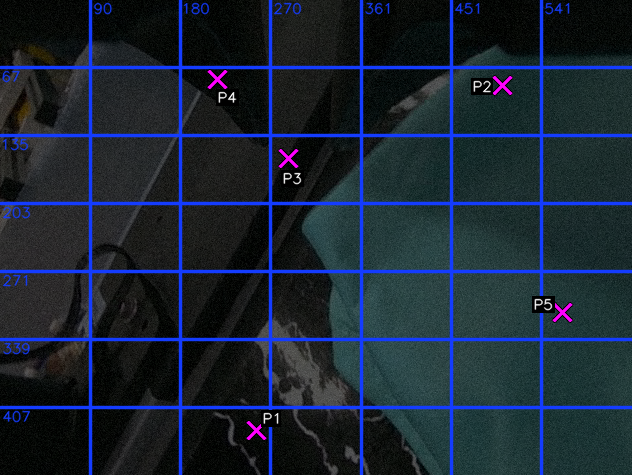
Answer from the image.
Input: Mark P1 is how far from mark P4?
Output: 144 millimetres
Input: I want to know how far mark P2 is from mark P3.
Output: 116 millimetres
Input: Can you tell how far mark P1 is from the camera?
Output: 195 millimetres
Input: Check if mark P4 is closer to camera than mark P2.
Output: yes
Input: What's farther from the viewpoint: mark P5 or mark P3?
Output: mark P3
